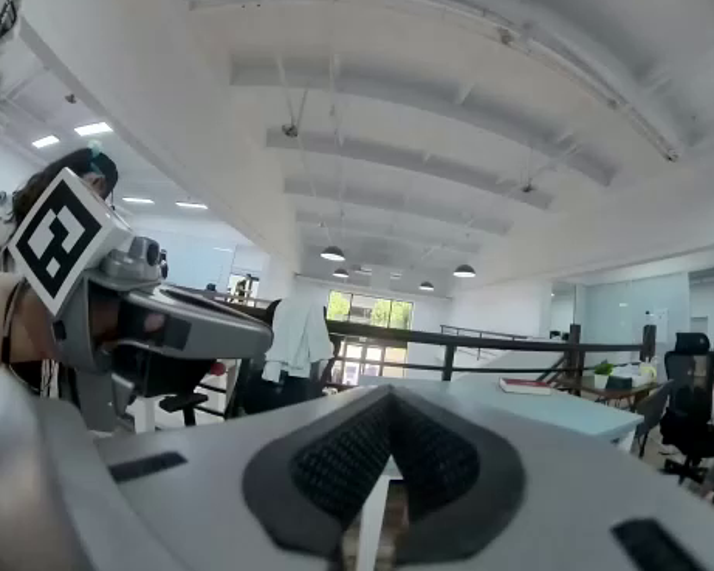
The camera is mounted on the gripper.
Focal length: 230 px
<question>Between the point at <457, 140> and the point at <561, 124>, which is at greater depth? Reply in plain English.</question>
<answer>The point at <457, 140> is the more distant one.</answer>
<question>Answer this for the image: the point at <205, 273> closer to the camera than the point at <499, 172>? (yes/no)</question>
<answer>no</answer>
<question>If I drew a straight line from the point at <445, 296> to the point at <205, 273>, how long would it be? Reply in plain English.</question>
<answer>Somewhere around 22.2 ft.</answer>
